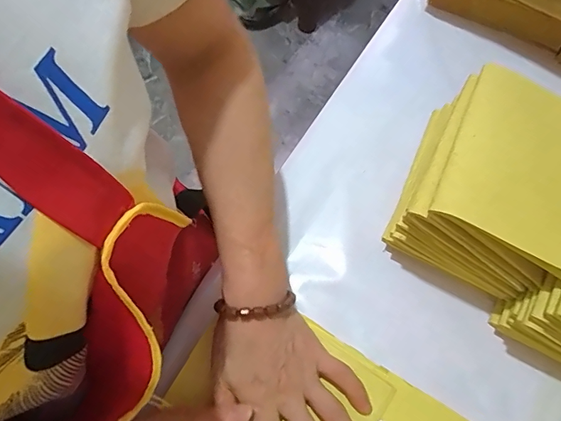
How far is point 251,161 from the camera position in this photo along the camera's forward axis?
0.330m

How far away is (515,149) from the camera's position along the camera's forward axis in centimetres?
36.6

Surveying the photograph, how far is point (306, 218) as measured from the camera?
0.435 m

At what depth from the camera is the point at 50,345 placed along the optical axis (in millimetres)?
174

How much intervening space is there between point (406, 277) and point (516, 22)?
1.050 ft

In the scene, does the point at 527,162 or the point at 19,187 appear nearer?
the point at 19,187

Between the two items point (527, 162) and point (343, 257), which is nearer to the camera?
point (527, 162)

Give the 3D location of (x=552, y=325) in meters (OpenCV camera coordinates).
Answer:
(0.202, 0.086, 0.328)

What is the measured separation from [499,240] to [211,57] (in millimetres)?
239

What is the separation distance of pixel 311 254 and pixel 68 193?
11.41 inches

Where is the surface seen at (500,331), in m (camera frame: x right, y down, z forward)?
(0.194, 0.106, 0.389)

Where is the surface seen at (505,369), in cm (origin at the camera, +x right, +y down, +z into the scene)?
(19.6, 13.9, 38.4)

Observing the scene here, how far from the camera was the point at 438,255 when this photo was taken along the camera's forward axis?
1.254 feet

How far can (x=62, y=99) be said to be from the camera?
0.156 metres

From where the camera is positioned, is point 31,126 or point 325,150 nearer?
point 31,126

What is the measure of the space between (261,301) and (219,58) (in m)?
0.171

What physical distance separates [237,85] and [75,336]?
196 millimetres

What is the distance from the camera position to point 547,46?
50.2cm

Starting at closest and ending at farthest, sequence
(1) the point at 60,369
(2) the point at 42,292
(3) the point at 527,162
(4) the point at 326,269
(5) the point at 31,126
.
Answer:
1. (5) the point at 31,126
2. (2) the point at 42,292
3. (1) the point at 60,369
4. (3) the point at 527,162
5. (4) the point at 326,269

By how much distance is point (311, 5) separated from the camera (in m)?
1.682

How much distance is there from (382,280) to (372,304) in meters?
0.025

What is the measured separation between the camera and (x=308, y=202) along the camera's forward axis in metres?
0.439

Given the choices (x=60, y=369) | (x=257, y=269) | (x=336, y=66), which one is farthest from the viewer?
(x=336, y=66)
